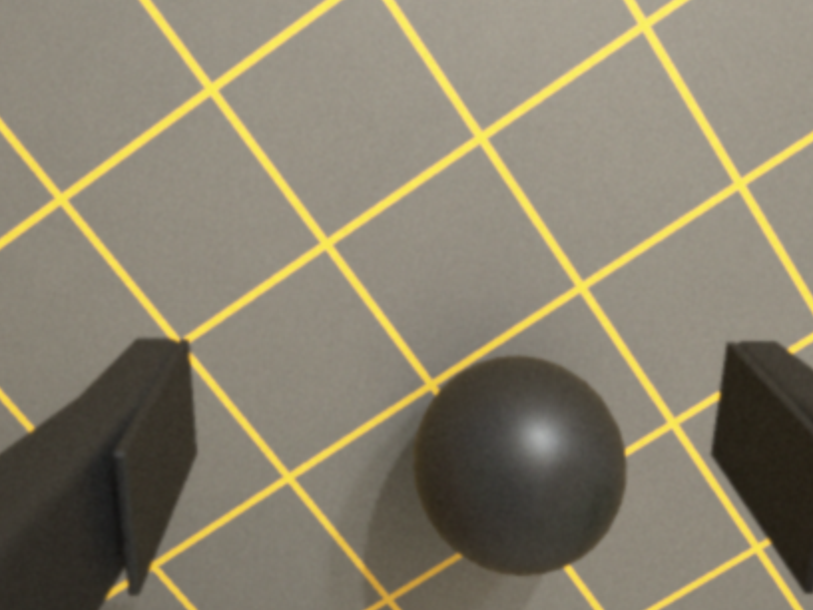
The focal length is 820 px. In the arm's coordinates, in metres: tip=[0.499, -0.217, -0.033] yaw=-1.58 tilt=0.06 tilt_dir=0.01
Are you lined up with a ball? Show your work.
Ball: at (519, 465)
Where the gripper would land: (434, 272)
Error right in the picture ≈ 0.014 m
Error up in the picture ≈ -0.024 m
Picture right, in the arm's axes = (cos(yaw), sin(yaw)) = (cos(-1.58), sin(-1.58)) = (-0.009, -1.000)
Picture up, in the arm's axes = (-sin(yaw), cos(yaw)) = (1.000, -0.009)
Move = error right × picture right + error up × picture up = 0.014 × (-0.009, -1.000) + (-0.024) × (1.000, -0.009) = (-0.024, -0.014) m
Target = tip + move = (0.499, -0.217) + (-0.024, -0.014) = (0.475, -0.231) m
Distance to move = √((-0.024)² + (-0.014)²) = 0.028 m
Lined up (within 0.02 m)? 0.028 ≥ 0.02, so no
